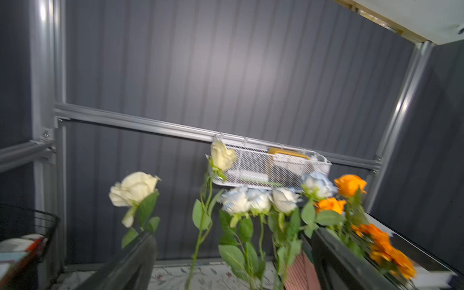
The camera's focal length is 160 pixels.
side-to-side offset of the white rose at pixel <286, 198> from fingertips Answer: 11.8 centimeters right, more or less.
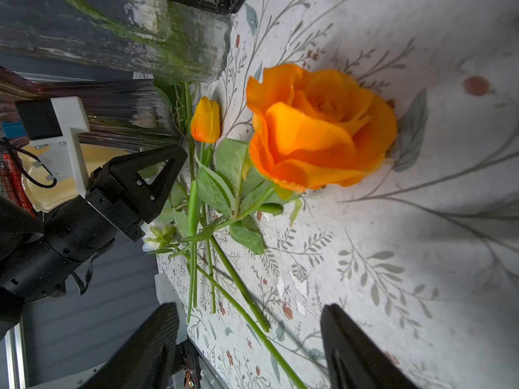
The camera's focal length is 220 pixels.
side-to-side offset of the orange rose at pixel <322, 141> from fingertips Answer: 2.8 centimeters right, more or less.
